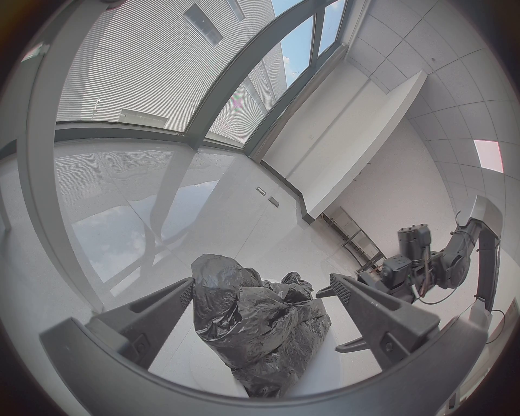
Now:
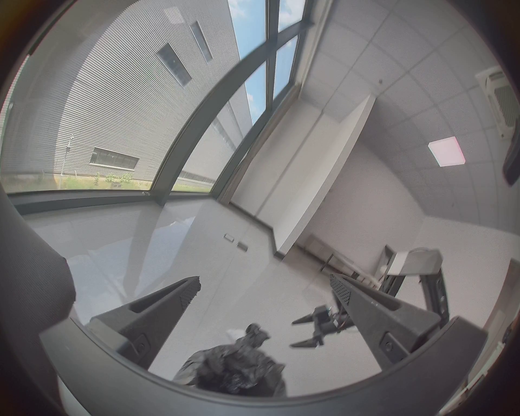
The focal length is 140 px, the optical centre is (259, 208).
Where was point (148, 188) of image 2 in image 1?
[182, 130]
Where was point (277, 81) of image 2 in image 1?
[324, 38]
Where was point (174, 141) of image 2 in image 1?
[213, 83]
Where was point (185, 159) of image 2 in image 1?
[223, 102]
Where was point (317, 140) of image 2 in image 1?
[360, 108]
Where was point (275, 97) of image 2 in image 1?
[319, 54]
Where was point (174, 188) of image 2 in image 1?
[207, 136]
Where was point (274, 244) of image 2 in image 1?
[303, 208]
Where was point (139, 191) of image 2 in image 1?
[173, 131]
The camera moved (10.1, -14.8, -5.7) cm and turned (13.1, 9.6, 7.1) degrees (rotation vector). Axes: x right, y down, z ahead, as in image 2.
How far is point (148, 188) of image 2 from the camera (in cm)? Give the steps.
Same point in image 1: (182, 130)
Lens distortion: too large to triangulate
Depth by eye ≈ 102.9 cm
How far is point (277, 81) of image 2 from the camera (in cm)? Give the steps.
Same point in image 1: (324, 38)
Lens distortion: too large to triangulate
Depth by eye ≈ 189.7 cm
